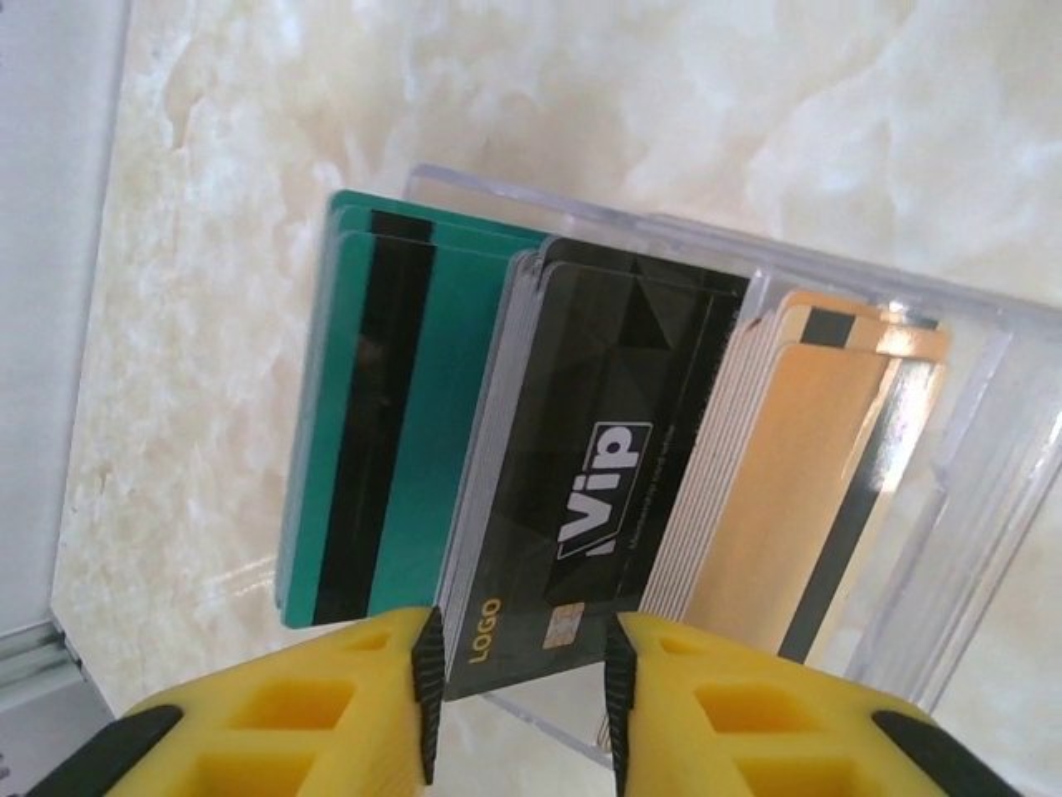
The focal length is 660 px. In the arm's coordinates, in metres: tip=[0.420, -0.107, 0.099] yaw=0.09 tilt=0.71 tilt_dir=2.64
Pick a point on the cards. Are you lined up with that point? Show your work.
Cards: at (581, 465)
Where the gripper would land, going straight down: (677, 547)
Offset right in the picture ≈ -0.010 m
Offset up in the picture ≈ 0.021 m
Picture right, in the arm's axes = (cos(yaw), sin(yaw)) = (cos(0.09), sin(0.09)) = (0.996, 0.090)
Picture up, in the arm's axes = (-sin(yaw), cos(yaw)) = (-0.090, 0.996)
Move = offset right × picture right + offset up × picture up = -0.010 × (0.996, 0.090) + 0.021 × (-0.090, 0.996) = (-0.012, 0.020) m
Target = tip + move = (0.420, -0.107) + (-0.012, 0.020) = (0.408, -0.087) m
Distance to move = √((-0.012)² + 0.020²) = 0.023 m
Lined up (within 0.02 m)? 0.023 ≥ 0.02, so no
